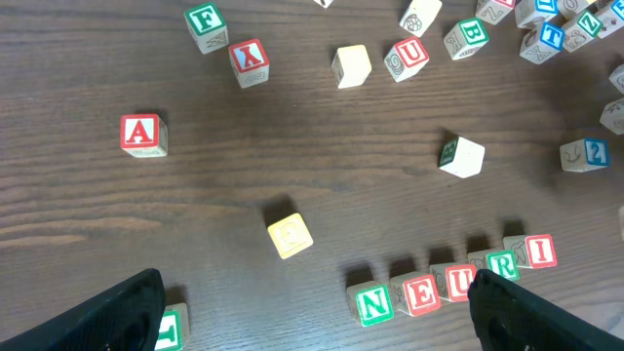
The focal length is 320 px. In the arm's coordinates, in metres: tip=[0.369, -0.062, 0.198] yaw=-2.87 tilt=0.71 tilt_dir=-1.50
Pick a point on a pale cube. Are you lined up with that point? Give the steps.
Pale cube: at (464, 152)
Where the gripper would land if lowered straight down: (272, 264)
Offset right in the picture ≈ 0.182 m
Offset up in the picture ≈ 0.109 m
Picture right, in the arm's axes = (cos(yaw), sin(yaw)) = (cos(-2.87), sin(-2.87)) = (-0.963, -0.268)
Picture up, in the arm's axes = (-sin(yaw), cos(yaw)) = (0.268, -0.963)
Move = offset right · picture right + offset up · picture up = 0.182 · (-0.963, -0.268) + 0.109 · (0.268, -0.963) = (-0.146, -0.154) m
Target = tip + move = (0.369, -0.062) + (-0.146, -0.154) = (0.223, -0.216) m
Length of the move = √((-0.146)² + (-0.154)²) = 0.212 m
Lined up (within 0.02 m)? 0.212 ≥ 0.02, so no
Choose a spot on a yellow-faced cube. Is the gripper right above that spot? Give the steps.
Yellow-faced cube: at (289, 233)
Where the gripper would land if lowered straight down: (272, 264)
Offset right in the picture ≈ 0.011 m
Offset up in the picture ≈ 0.027 m
Picture right, in the arm's axes = (cos(yaw), sin(yaw)) = (cos(-2.87), sin(-2.87)) = (-0.963, -0.268)
Picture up, in the arm's axes = (-sin(yaw), cos(yaw)) = (0.268, -0.963)
Move = offset right · picture right + offset up · picture up = 0.011 · (-0.963, -0.268) + 0.027 · (0.268, -0.963) = (-0.003, -0.029) m
Target = tip + move = (0.369, -0.062) + (-0.003, -0.029) = (0.366, -0.091) m
Length of the move = √((-0.003)² + (-0.029)²) = 0.029 m
Lined up (within 0.02 m)? 0.029 ≥ 0.02, so no
